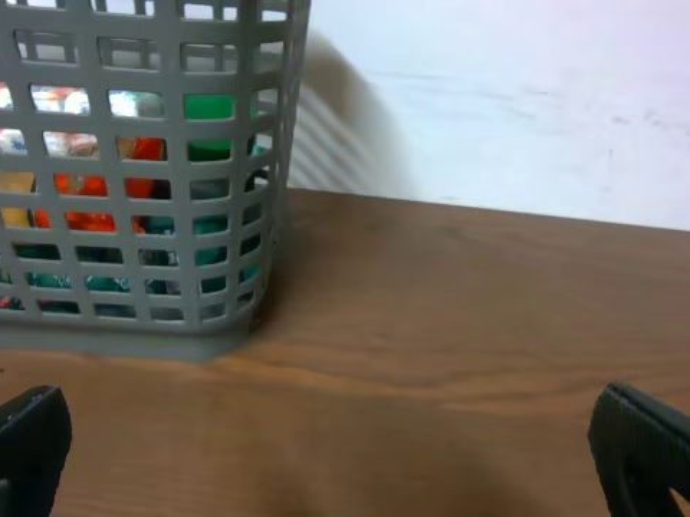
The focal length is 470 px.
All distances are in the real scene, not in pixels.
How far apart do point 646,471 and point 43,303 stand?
1.071 ft

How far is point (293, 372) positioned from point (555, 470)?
180 mm

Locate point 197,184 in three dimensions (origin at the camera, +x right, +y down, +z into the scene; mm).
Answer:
(-80, -40, 251)

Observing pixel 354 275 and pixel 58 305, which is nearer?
pixel 58 305

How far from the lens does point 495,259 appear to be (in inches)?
20.05

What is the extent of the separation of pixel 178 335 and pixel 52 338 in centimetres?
8.9

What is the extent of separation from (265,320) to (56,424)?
0.297 metres

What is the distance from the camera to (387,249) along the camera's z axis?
0.509 meters

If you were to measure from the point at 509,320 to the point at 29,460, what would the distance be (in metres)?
0.390

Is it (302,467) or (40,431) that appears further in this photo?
(302,467)

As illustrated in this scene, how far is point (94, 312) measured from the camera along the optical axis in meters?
0.295

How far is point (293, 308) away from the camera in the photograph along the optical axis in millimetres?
405

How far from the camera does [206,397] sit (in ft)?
1.020

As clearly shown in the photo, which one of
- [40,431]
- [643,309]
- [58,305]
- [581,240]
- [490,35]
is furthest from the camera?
[581,240]

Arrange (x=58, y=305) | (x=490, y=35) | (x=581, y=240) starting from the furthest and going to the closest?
(x=581, y=240) > (x=490, y=35) > (x=58, y=305)

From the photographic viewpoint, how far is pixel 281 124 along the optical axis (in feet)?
0.883

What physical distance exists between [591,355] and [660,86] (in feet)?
1.153

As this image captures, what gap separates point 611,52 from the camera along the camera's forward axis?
0.519m

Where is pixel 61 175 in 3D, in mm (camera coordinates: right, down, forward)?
(-151, -44, 243)

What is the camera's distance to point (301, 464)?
27.4 centimetres

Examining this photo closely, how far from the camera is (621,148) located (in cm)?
57.1

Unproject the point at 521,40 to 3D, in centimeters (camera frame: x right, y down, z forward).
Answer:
(19.7, -24.4, 52.1)
